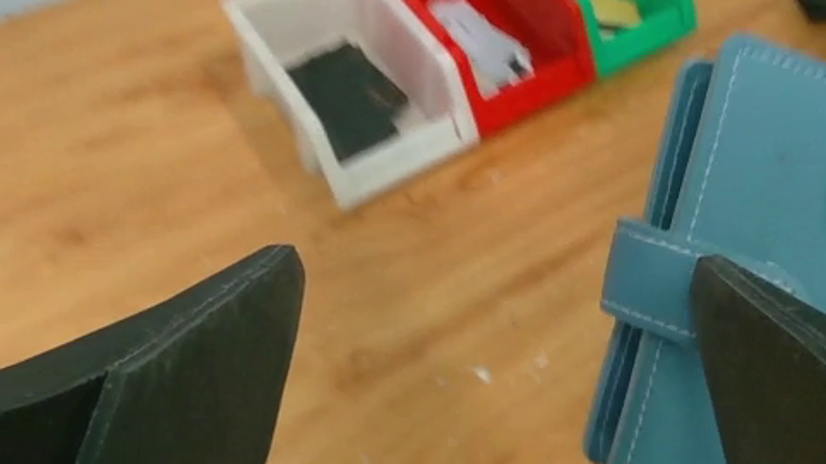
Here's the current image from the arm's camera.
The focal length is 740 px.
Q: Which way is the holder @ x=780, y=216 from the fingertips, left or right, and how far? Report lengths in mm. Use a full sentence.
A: Lining my fingers up with the holder @ x=780, y=216 takes a sideways move of 65 millimetres to the right.
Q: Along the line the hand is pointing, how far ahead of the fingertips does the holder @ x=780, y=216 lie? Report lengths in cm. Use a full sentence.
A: The forward distance from the fingertips along the tool axis to the holder @ x=780, y=216 is 1.7 centimetres.
